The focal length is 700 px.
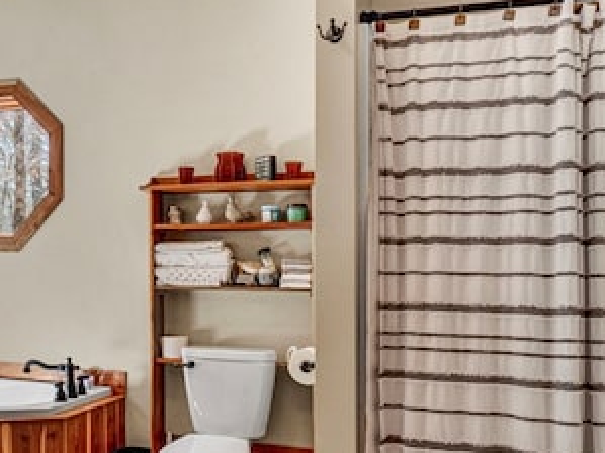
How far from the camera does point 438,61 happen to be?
2364 mm

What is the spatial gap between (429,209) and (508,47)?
0.54m

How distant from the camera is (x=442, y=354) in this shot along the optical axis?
2.29m

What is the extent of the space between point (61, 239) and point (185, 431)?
1.23 metres

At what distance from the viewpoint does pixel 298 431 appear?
10.9ft

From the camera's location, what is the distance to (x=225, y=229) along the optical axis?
133 inches

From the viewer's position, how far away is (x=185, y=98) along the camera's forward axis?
3579mm

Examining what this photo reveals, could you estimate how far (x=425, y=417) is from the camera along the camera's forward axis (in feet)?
7.48

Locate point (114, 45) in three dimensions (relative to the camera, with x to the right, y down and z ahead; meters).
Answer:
(-1.00, -0.96, 3.68)

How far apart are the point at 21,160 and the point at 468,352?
9.04ft

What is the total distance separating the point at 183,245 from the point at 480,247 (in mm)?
1524

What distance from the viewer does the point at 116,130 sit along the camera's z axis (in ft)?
11.9

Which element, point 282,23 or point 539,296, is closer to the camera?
point 539,296

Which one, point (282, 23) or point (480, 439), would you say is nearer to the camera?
point (480, 439)

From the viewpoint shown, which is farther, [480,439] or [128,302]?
[128,302]

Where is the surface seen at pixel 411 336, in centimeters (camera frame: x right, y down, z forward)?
(34, 35, 230)

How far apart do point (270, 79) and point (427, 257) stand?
154cm

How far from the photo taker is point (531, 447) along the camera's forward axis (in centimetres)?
219

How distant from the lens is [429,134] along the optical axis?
2343mm

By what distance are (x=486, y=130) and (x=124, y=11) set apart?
7.19 feet

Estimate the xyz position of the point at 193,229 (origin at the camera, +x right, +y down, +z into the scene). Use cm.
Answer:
(-54, 2, 341)
